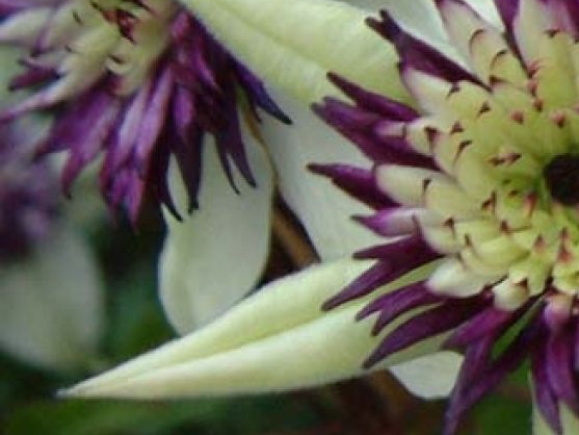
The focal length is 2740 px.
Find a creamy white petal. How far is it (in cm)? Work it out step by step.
Location: (255, 346)
Edges: (70, 393), (430, 349)
Apparent size = √((430 - 70)² + (393 - 349)²) = 363 px
Real size ≈ 2.7 cm
Depth = focal length · real size / apparent size = 2740 · 2.7 / 363 = 20.4 cm
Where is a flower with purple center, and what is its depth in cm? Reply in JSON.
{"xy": [567, 176], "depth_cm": 21.2}
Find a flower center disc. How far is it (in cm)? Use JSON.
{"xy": [574, 178], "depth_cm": 21.2}
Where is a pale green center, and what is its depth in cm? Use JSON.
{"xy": [560, 164], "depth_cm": 21.2}
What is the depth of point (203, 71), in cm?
24.3
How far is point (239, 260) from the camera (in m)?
0.257
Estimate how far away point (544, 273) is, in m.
0.207
